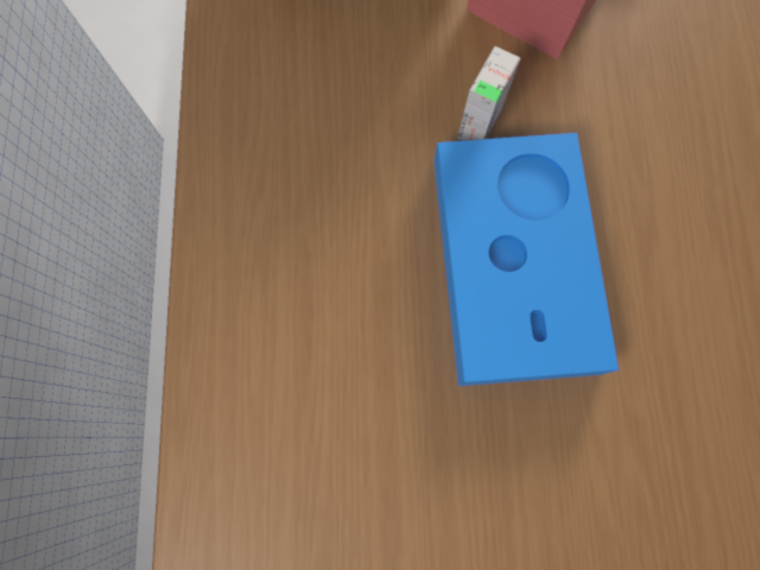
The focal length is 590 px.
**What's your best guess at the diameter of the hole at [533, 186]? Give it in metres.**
0.041 metres

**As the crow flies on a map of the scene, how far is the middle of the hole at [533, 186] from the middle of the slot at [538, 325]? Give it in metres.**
0.080 metres

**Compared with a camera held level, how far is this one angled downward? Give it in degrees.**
76 degrees

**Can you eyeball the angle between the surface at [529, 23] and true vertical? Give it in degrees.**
0 degrees

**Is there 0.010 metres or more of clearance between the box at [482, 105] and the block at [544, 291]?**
no

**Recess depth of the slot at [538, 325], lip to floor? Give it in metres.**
0.008 metres

